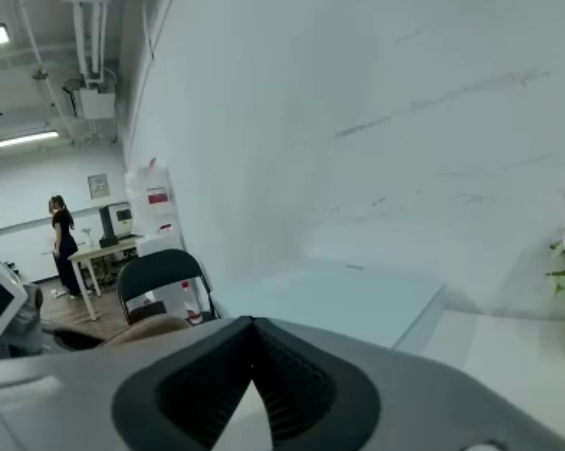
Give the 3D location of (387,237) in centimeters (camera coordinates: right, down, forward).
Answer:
(18.1, 2.2, 36.2)

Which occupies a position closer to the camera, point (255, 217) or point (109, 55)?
point (255, 217)

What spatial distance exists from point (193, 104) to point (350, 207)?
2.567 ft

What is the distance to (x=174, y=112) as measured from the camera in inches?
38.00

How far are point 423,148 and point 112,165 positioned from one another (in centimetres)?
559.8

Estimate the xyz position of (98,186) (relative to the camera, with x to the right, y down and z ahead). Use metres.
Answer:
(-4.071, -0.856, 3.794)

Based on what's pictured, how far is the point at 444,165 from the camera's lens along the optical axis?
26.9 cm

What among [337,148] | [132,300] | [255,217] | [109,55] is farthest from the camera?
[109,55]

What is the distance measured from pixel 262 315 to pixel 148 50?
72.26 inches

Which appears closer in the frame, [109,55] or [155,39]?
[155,39]

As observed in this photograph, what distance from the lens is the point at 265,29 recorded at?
1.360ft

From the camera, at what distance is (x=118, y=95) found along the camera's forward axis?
100.34 inches

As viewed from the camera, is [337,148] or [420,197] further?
[337,148]

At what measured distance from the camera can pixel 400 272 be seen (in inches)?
13.90

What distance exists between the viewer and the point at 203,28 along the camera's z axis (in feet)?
1.950

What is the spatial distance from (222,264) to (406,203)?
0.785 m

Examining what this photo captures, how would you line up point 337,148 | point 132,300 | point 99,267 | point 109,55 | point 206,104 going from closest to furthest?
point 337,148
point 206,104
point 132,300
point 109,55
point 99,267

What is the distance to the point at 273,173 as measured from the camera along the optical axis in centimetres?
53.6

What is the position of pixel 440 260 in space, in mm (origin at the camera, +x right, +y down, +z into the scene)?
(244, 55, 302)

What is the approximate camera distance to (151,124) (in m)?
1.401

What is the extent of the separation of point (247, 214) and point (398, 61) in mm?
541

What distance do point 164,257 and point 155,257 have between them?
4.5cm

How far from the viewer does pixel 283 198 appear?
0.532 m
